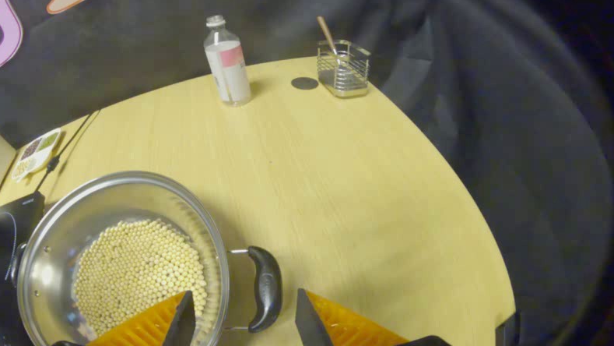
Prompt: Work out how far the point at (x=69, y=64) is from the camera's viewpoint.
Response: about 324 millimetres

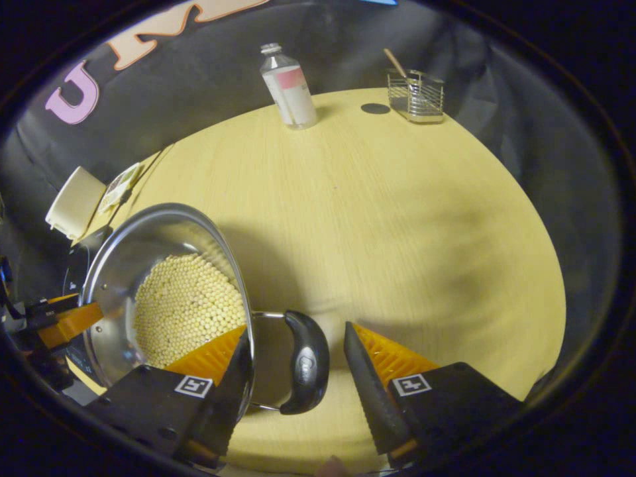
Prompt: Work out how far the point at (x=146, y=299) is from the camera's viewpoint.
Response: about 200 millimetres

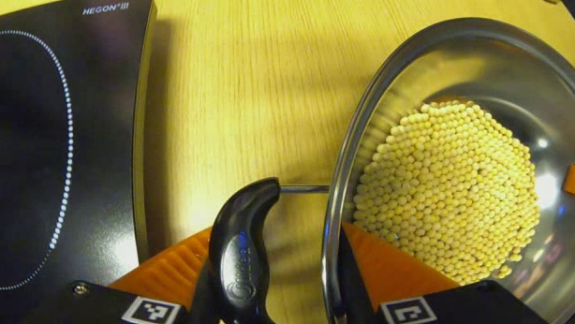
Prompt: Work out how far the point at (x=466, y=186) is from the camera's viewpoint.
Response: about 181 millimetres

